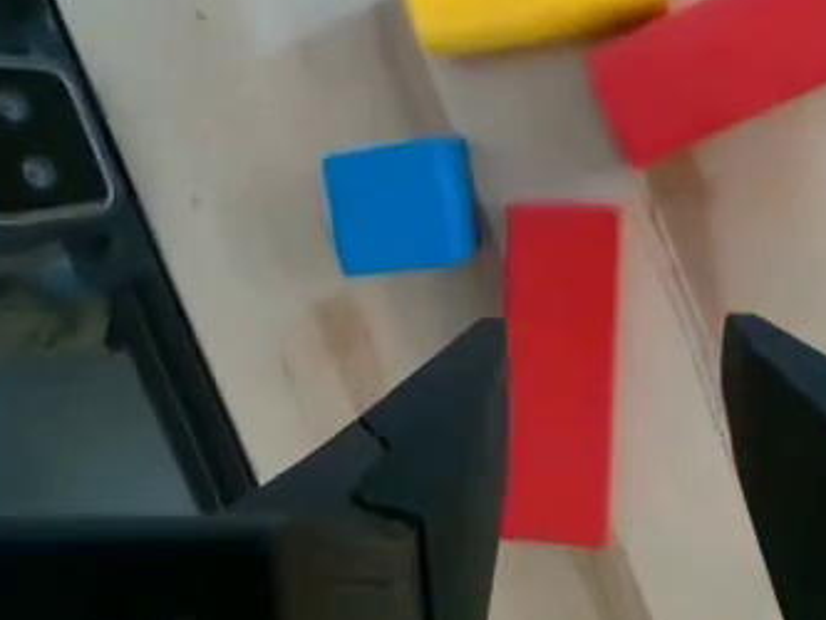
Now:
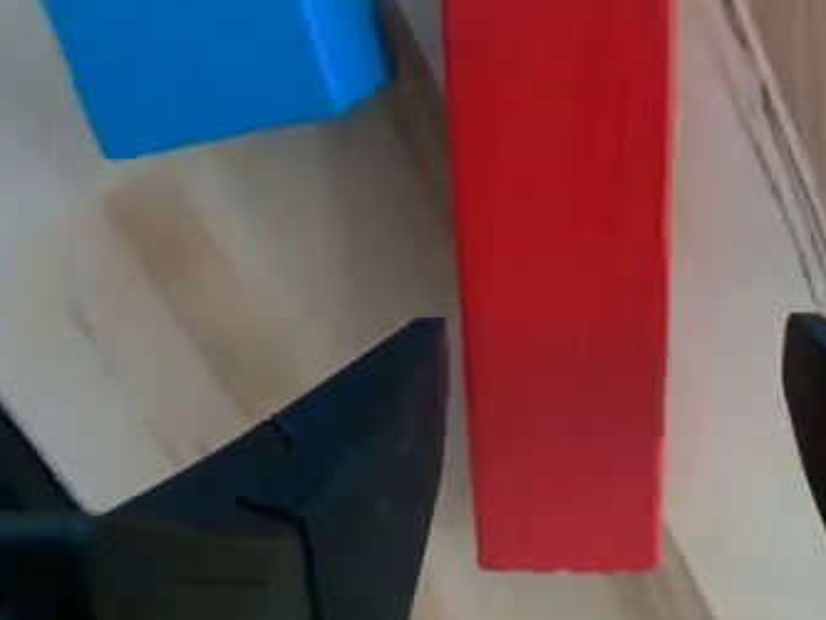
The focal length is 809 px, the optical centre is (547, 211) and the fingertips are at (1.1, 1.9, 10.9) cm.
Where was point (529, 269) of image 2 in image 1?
[540, 350]
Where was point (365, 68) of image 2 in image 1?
[466, 242]
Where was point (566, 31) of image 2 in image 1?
[566, 230]
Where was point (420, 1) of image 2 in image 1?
[497, 212]
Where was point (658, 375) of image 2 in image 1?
[609, 424]
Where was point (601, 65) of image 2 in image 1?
[581, 247]
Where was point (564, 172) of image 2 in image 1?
[561, 299]
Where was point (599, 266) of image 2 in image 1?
[576, 350]
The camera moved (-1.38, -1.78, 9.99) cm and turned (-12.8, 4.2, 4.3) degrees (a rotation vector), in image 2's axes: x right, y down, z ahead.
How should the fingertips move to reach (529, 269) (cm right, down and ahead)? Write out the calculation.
Match in image 1: (540, 350)
Lens distortion: small
Corrected for the turn = (540, 350) rotated by (12.8, -4.2, -4.3) degrees = (484, 170)
Disparity in y = 170 − 269 = -99 px
Pixels from centre = 170 − 211 = -41 px
Depth = (focal length × move down − pixels from centre × move ahead) / disparity = (809 × (-1.78) − (-41) × 9.99) / (-99) = (-1440.02 − (-409.59)) / (-99) = -1030.43 / (-99) = 10.4 cm
Right of the camera = (x − centre x) × depth / focal length = (529 − 547) × 10.4 / 809 = -0.2 cm
Down from the camera = (y − centre y) × depth / focal length = (269 − 211) × 10.4 / 809 = 0.7 cm
Offset = (right, down, depth) − fingertips = (-0.2, 0.7, 10.4) − (1.1, 1.9, 10.9) = (-1.3, -1.2, -0.5) cm
Is that point where the fingertips would close? maybe
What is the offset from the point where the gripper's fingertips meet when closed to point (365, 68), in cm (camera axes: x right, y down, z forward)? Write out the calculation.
Match in image 1: (466, 242)
Lens distortion: small
Corrected for the turn = (466, 242) rotated by (12.8, -4.2, -4.3) degrees = (399, 67)
Disparity in x = 399 − 365 = 34 px
Pixels from centre = 399 − 547 = -148 px
Depth = (focal length × move right − pixels from centre × move ahead) / disparity = (809 × (-1.38) − (-148) × 9.99) / 34 = (-1116.42 − (-1478.52)) / 34 = 362.1 / 34 = 10.7 cm
Right of the camera = (x − centre x) × depth / focal length = (365 − 547) × 10.7 / 809 = -2.4 cm
Down from the camera = (y − centre y) × depth / focal length = (68 − 211) × 10.7 / 809 = -1.9 cm
Offset = (right, down, depth) − fingertips = (-2.4, -1.9, 10.7) − (1.1, 1.9, 10.9) = (-3.5, -3.8, -0.2) cm
Is that point where the fingertips would close? no
